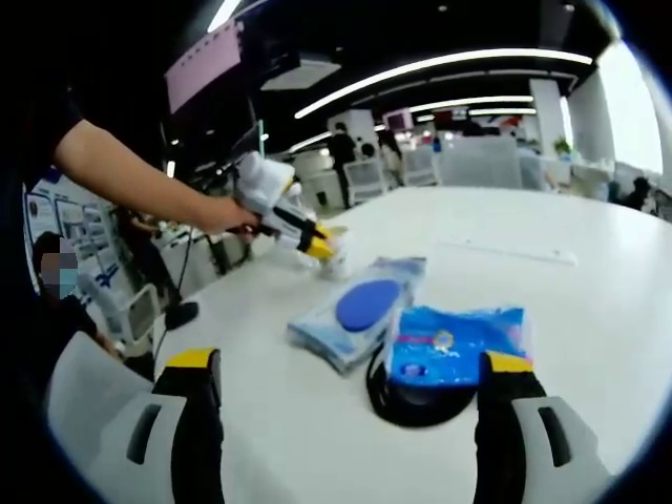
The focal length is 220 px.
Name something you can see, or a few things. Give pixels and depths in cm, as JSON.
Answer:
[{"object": "cup", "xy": [336, 257], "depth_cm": 38.2}, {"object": "blue packet", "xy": [454, 347], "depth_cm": 17.0}, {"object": "wipes pack", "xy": [357, 310], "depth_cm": 29.7}]

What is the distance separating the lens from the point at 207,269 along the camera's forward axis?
5.110 feet

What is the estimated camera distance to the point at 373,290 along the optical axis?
32.8 cm

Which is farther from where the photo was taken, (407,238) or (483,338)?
(407,238)

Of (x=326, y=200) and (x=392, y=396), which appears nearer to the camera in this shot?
(x=392, y=396)

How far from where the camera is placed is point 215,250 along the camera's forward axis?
4.675ft

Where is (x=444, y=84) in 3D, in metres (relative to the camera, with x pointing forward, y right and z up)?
(3.834, 2.389, 4.168)

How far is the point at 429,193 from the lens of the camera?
2.813 ft

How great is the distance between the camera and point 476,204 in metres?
0.616

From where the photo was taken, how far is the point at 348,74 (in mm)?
3329

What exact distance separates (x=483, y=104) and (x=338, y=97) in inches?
145.11

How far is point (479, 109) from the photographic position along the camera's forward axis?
404.0 centimetres

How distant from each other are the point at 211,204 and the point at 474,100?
6216 mm

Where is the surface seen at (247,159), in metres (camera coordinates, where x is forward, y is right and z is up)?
(0.253, -0.131, 0.127)

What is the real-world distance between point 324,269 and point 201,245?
5.109 feet

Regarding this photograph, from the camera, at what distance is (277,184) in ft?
0.917

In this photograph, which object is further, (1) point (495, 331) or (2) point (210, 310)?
(2) point (210, 310)

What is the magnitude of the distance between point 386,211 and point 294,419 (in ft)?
2.214
